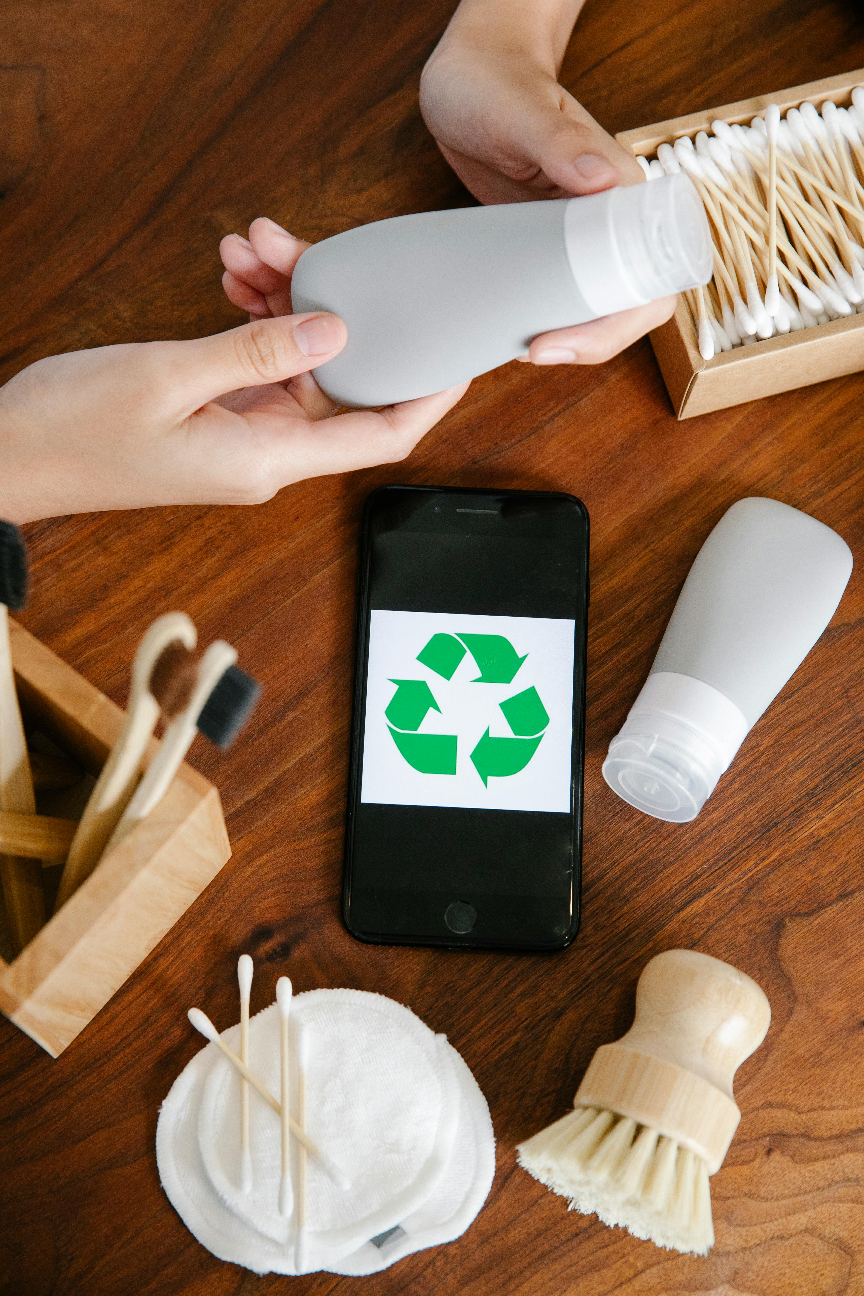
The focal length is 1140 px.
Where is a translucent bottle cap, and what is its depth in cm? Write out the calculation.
Location: (674, 747)
Endpoints: (637, 809), (709, 684)
Span in the image = sqrt((709 - 637)^2 + (809 - 684)^2) = 144 px
Physical span: about 4.2 cm
Depth = focal length * physical span / span in the image = 1140 * 4.2 / 144 = 33.2 cm
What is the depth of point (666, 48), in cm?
40.1
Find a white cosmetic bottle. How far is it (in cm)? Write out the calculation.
Location: (494, 280)
Endpoints: (296, 307), (707, 226)
Span in the image = sqrt((707 - 296)^2 + (307 - 226)^2) = 419 px
Physical span: about 10.2 cm
Depth = focal length * physical span / span in the image = 1140 * 10.2 / 419 = 27.8 cm
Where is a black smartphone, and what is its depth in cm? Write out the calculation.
Location: (468, 719)
Endpoints: (460, 945), (476, 490)
Span in the image = sqrt((476 - 460)^2 + (945 - 490)^2) = 455 px
Physical span: about 14.5 cm
Depth = focal length * physical span / span in the image = 1140 * 14.5 / 455 = 36.3 cm
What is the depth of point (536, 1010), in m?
0.344
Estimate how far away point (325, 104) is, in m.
0.396
